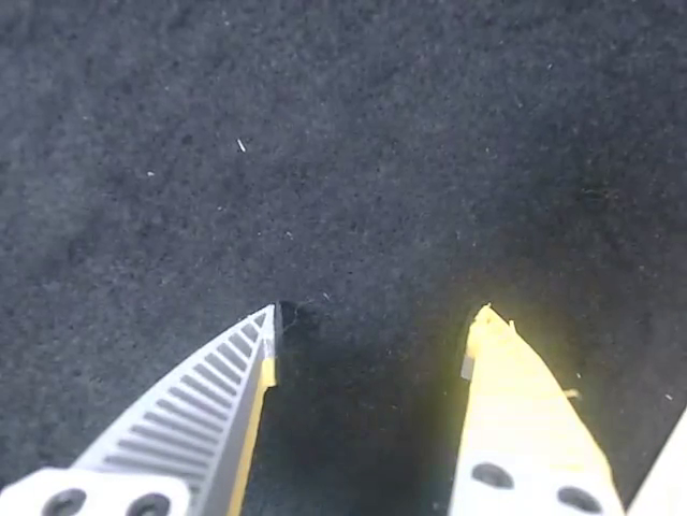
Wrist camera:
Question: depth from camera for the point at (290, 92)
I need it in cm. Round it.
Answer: 12 cm

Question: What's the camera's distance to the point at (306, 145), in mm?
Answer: 121 mm

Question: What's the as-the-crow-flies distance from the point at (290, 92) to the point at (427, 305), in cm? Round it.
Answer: 6 cm

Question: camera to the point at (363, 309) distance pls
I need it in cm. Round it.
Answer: 13 cm

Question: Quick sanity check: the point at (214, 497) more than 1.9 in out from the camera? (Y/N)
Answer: Y

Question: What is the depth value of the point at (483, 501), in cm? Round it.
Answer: 7 cm

